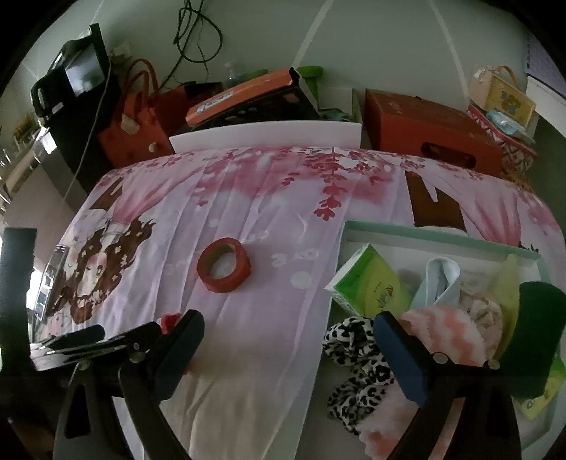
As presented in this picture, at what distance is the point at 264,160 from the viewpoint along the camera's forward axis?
1.088 ft

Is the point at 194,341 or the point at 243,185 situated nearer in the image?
the point at 194,341

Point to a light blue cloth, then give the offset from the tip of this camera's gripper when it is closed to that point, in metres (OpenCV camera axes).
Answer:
(440,279), offset (0.101, -0.017, -0.011)

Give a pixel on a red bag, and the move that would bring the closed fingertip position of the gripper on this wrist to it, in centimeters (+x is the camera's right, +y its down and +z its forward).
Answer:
(134, 123), offset (-39.5, -36.3, 25.8)

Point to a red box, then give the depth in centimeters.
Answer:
[431, 127], 31.2 centimeters

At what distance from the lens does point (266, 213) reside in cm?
26.0

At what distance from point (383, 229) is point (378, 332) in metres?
0.126

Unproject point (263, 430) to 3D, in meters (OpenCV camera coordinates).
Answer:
(-0.018, 0.141, 0.127)

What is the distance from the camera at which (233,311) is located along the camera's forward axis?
19.2 centimetres

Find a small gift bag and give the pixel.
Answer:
(506, 94)

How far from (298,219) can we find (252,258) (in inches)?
2.76

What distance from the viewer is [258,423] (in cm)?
13.1

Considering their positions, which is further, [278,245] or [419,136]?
[419,136]

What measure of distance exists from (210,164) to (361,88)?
489 millimetres

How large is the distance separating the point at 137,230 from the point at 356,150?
1.238ft

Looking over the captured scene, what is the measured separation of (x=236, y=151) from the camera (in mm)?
363

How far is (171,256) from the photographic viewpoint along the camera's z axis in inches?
9.30

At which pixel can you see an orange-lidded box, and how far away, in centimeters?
[244,99], 31.6 centimeters

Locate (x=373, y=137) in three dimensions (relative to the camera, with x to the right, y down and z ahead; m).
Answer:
(0.189, -0.244, 0.401)

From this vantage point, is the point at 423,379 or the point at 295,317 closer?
the point at 423,379

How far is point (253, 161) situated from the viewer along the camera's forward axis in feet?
1.091

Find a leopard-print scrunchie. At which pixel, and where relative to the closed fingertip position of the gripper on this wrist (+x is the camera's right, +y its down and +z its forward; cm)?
(353, 368), offset (4.8, 5.1, 0.9)

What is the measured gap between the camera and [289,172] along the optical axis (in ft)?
0.993
